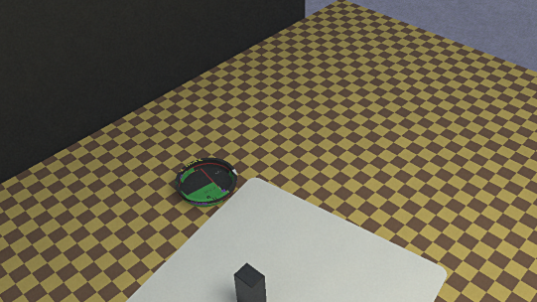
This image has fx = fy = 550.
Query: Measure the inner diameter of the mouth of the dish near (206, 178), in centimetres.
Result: 7
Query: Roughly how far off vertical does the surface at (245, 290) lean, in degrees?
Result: 1
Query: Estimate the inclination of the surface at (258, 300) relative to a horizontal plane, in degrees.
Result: 90
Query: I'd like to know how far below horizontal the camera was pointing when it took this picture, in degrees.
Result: 42
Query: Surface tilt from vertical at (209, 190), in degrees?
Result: 90
